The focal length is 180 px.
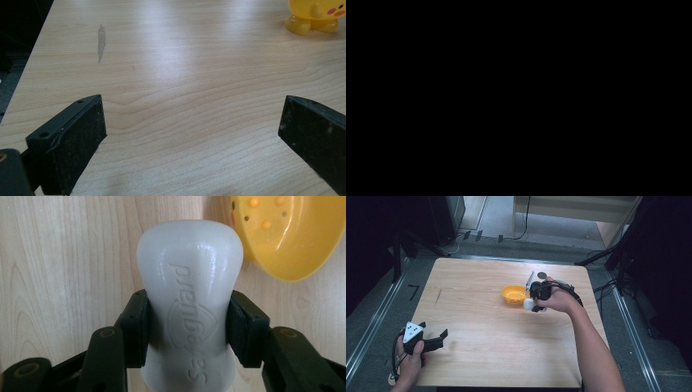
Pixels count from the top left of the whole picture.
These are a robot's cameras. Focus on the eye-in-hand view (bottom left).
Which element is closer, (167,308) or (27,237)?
(167,308)

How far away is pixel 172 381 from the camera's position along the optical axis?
0.277 feet

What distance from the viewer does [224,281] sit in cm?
8.2

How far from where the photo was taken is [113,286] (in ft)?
0.562

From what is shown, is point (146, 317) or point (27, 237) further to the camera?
point (27, 237)

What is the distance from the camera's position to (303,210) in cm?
15.4

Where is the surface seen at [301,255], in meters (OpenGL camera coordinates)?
(0.098, 0.029, -0.133)

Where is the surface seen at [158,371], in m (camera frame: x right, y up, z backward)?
(-0.007, -0.038, -0.087)

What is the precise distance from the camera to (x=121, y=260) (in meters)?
0.169

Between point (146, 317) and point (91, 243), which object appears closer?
point (146, 317)

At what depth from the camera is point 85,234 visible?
16.6 centimetres

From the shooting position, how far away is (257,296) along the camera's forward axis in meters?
0.174

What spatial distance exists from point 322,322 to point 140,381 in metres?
0.194

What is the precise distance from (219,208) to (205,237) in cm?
10.7

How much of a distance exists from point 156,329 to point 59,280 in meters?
0.134

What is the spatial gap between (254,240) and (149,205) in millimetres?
101

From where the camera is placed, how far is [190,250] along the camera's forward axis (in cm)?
7.6

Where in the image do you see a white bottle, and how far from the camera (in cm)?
(189, 297), 8.0 cm
